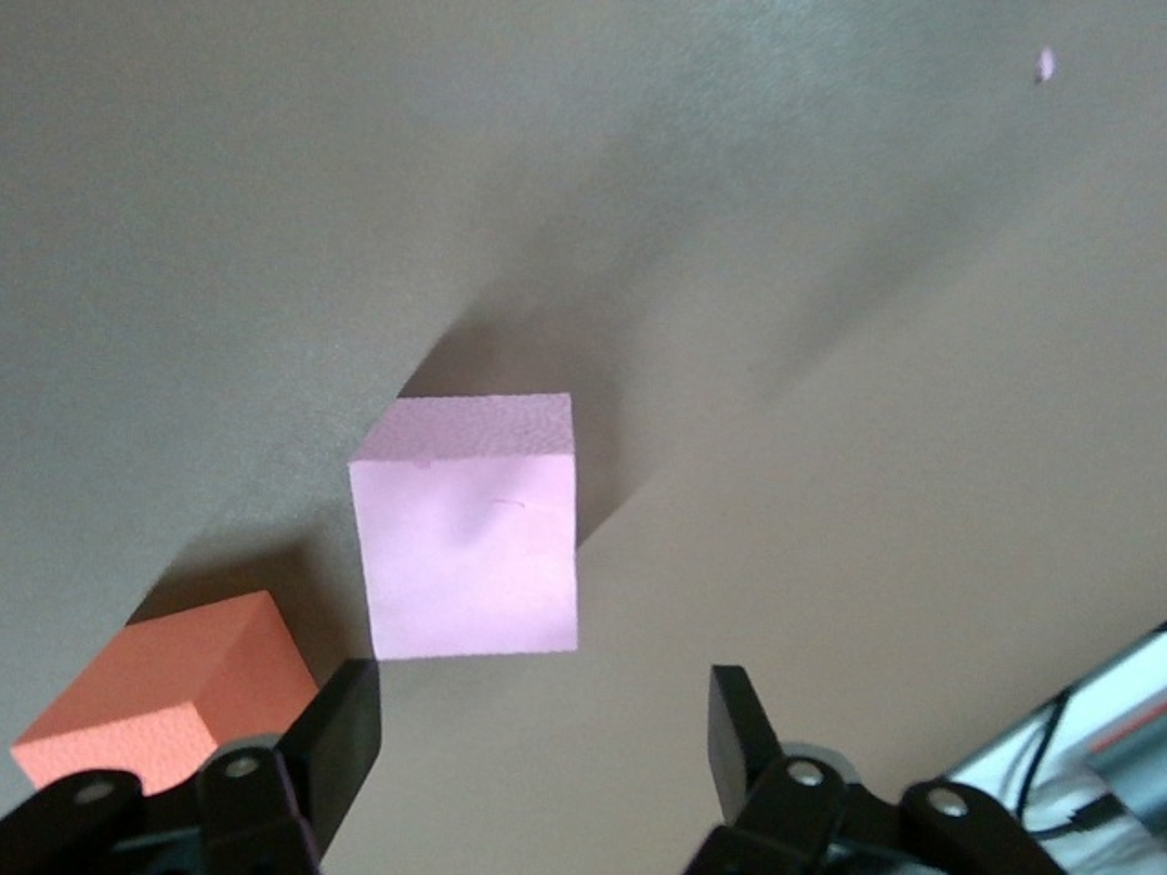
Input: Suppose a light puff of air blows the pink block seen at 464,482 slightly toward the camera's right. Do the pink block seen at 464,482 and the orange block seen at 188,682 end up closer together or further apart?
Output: further apart
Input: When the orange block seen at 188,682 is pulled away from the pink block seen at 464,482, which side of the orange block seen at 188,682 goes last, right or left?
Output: right
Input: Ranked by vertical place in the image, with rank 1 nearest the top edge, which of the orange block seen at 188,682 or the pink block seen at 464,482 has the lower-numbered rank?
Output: the pink block
